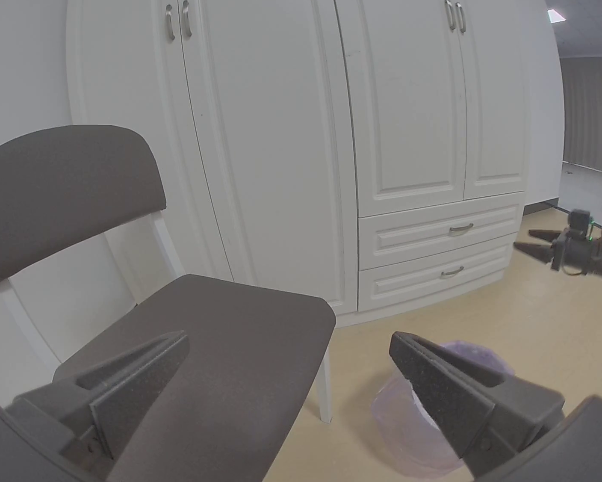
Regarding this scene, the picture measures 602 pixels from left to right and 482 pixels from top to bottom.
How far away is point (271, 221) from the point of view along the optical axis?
2.004 ft

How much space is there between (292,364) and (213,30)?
0.70 meters

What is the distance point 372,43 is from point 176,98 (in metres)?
0.53

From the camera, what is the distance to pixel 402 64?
0.46m

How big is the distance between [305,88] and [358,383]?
0.84 m

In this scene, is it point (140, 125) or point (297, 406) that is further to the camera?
point (140, 125)

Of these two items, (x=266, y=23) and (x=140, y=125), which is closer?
(x=266, y=23)

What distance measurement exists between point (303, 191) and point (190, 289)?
0.37 meters

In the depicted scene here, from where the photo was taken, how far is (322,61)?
17.54 inches

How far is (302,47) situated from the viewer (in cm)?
42.5

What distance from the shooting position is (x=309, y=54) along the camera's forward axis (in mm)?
434

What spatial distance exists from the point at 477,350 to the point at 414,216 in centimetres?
42.0

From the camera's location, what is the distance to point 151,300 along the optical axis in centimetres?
39.0

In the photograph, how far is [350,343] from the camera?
765mm

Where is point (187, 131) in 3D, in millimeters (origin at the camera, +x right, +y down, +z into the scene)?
(-286, -274, 478)

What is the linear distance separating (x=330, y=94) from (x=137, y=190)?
1.631 feet

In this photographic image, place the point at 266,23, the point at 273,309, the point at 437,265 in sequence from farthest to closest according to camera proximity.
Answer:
the point at 437,265, the point at 266,23, the point at 273,309

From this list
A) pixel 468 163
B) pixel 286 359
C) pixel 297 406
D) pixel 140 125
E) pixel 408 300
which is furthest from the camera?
pixel 408 300

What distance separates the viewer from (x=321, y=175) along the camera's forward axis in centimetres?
57.3

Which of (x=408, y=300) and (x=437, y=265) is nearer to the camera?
(x=437, y=265)

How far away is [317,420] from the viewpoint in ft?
1.71

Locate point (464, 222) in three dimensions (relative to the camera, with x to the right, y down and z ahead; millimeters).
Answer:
(588, -58, 691)

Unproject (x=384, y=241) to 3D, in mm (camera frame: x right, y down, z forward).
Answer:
(264, 4, 681)
